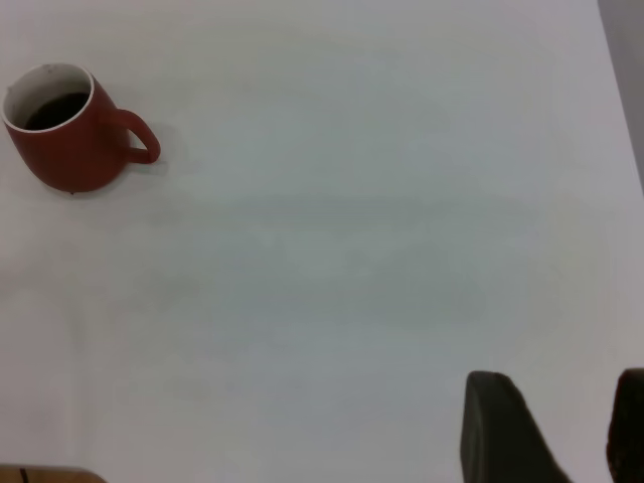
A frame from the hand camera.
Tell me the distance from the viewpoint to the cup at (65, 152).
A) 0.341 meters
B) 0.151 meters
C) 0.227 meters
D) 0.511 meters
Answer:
D
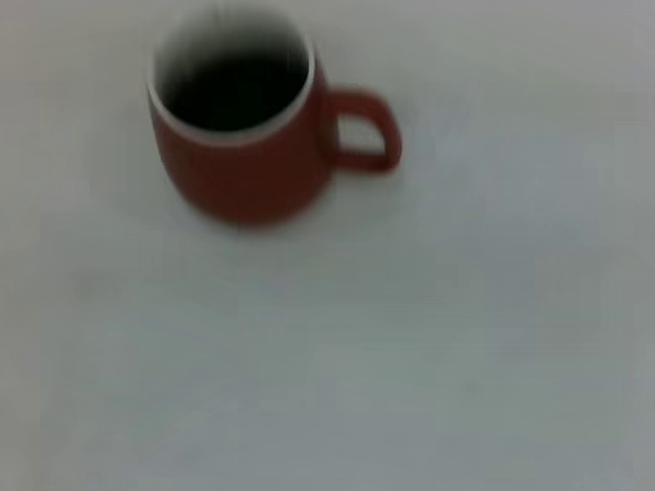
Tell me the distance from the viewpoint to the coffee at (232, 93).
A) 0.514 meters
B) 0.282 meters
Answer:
A
